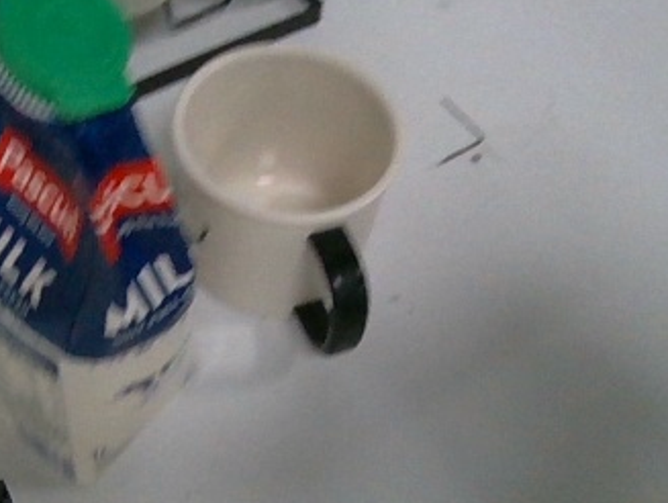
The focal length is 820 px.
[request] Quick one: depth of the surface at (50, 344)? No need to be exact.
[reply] 22 cm
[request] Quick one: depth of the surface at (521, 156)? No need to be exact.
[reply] 46 cm
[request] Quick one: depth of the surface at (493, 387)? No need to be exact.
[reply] 37 cm
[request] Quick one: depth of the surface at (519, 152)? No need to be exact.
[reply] 46 cm
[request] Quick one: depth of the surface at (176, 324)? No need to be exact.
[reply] 23 cm
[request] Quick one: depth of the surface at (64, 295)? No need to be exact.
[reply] 21 cm
